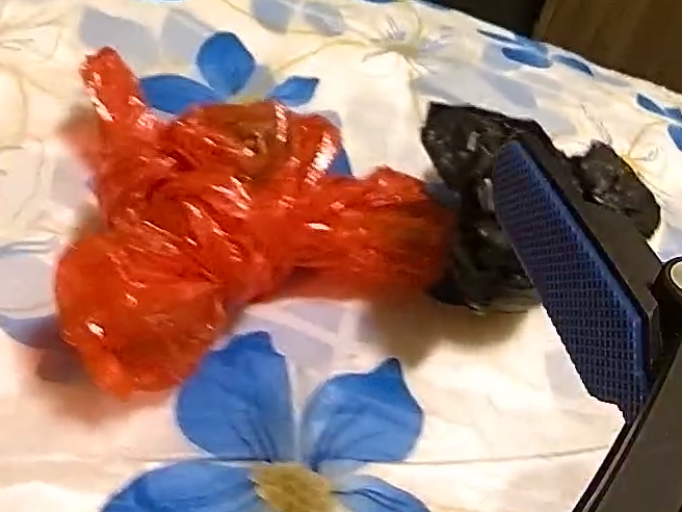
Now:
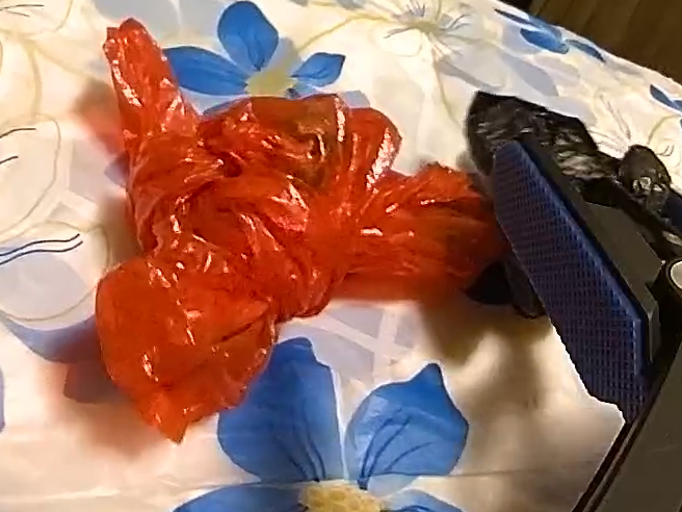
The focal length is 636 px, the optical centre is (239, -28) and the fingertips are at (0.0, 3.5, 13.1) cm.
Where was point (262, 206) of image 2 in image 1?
[206, 195]
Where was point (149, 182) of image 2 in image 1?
[110, 181]
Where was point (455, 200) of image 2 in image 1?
[407, 202]
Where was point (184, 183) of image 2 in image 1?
[140, 179]
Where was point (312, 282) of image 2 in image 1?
[255, 266]
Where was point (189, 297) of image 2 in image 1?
[138, 273]
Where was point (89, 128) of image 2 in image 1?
[73, 146]
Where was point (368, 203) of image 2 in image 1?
[310, 197]
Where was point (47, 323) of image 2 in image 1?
[24, 312]
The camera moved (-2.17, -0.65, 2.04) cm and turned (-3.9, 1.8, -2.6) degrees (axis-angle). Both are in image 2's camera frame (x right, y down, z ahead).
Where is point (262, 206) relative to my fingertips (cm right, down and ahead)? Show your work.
In image 1: (206, 195)
Lens distortion: small
With the camera's turn undone = (206, 195) rotated by (3.9, -1.8, 2.6) degrees = (178, 146)
Parallax in x = 178 - 262 = -84 px
Pixels from centre = 178 - 239 = -61 px
Depth = (focal length * move right - pixels from centre * move ahead) / parallax = (636 * (-2.17) - (-61) * 2.04) / (-84) = (-1380.12 - (-124.44)) / (-84) = -1255.68 / (-84) = 14.9 cm
Right of the camera ≈ 0.6 cm
Down from the camera ≈ 5.8 cm
Offset = (right, down, depth) - fingertips = (0.6, 5.8, 14.9) - (0.0, 3.5, 13.1) = (0.6, 2.3, 1.8) cm
Between the fingers? no
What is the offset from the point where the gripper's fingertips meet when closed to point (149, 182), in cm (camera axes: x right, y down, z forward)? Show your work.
In image 1: (110, 181)
Lens distortion: small
With the camera's turn undone = (110, 181) rotated by (3.9, -1.8, 2.6) degrees = (83, 129)
Parallax in x = 83 - 149 = -66 px
Pixels from centre = 83 - 239 = -156 px
Depth = (focal length * move right - pixels from centre * move ahead) / parallax = (636 * (-2.17) - (-156) * 2.04) / (-66) = (-1380.12 - (-318.24)) / (-66) = -1061.88 / (-66) = 16.1 cm
Right of the camera ≈ -2.4 cm
Down from the camera ≈ 5.6 cm
Offset = (right, down, depth) - fingertips = (-2.4, 5.6, 16.1) - (0.0, 3.5, 13.1) = (-2.4, 2.1, 3.0) cm
Between the fingers? no
